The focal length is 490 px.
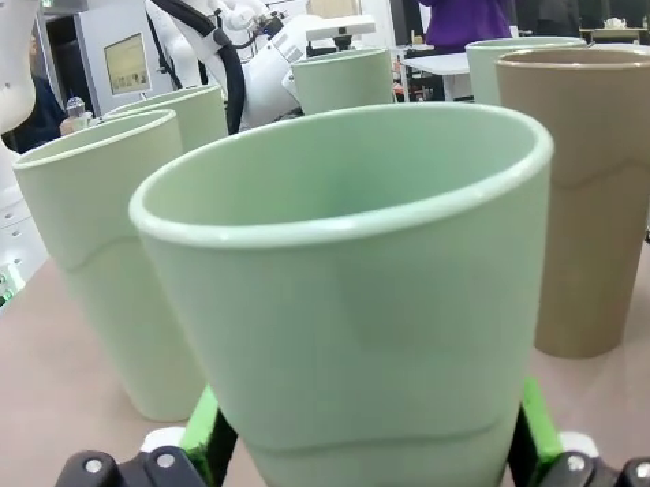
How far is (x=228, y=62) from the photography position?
61.9 cm

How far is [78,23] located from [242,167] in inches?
230.84

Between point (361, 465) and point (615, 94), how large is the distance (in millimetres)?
177

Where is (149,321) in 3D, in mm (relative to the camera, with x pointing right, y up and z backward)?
(-87, -39, -231)

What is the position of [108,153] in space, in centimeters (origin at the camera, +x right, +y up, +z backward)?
(-9.2, 3.8, -19.1)

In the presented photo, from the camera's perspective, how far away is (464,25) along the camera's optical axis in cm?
202.0

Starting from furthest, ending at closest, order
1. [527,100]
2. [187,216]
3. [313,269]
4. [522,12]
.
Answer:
[522,12], [527,100], [187,216], [313,269]

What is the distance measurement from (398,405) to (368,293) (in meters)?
0.024

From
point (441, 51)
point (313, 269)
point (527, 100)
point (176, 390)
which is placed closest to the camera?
point (313, 269)

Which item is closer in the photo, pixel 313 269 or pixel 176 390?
pixel 313 269

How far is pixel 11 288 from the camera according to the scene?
70.8cm

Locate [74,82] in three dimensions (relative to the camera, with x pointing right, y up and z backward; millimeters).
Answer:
(-2888, 1828, -4898)

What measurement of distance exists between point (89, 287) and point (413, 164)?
6.81 inches

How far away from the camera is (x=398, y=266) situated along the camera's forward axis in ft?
0.208

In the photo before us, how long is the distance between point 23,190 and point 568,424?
0.285 meters

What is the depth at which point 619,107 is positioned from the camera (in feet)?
0.573

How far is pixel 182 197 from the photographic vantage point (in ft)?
0.333

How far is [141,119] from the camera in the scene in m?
0.256

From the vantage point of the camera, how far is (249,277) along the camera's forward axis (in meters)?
0.066

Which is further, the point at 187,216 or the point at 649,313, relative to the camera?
the point at 649,313

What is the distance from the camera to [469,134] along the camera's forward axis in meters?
0.108

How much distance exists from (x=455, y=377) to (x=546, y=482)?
0.120ft

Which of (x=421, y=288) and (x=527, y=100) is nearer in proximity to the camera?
(x=421, y=288)
